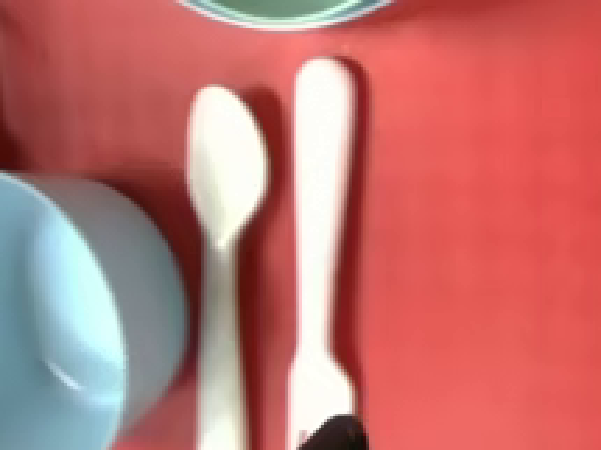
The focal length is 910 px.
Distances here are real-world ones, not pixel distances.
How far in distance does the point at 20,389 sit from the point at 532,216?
230 millimetres

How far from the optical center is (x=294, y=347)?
34.6 centimetres

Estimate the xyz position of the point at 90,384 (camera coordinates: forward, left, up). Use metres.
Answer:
(0.407, 0.081, -0.063)

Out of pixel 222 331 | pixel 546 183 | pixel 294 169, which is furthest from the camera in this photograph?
pixel 222 331

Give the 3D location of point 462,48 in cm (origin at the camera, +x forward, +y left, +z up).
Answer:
(28.3, -5.1, 5.6)

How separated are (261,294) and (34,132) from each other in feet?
0.39

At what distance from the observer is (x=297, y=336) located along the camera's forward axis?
1.129ft

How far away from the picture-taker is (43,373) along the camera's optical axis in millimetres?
414

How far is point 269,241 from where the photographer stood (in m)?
0.34

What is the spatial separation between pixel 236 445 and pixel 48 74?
0.531 feet

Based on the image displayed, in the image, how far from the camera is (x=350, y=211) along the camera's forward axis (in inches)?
12.61

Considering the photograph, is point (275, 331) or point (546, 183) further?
point (275, 331)

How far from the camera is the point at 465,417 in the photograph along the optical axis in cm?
31.3

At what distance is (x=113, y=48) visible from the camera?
1.193 ft

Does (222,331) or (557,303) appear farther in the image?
(222,331)

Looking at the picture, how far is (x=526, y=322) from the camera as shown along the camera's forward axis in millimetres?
292

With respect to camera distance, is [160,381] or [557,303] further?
[160,381]

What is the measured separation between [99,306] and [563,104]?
0.21 m

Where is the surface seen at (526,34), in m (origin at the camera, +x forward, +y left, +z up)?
(0.270, -0.069, 0.058)

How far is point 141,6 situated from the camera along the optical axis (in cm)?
35.2

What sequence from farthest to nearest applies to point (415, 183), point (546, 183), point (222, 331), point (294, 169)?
point (222, 331)
point (294, 169)
point (415, 183)
point (546, 183)

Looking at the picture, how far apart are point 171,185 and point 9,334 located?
0.10 meters

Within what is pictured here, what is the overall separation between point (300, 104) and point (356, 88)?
20mm
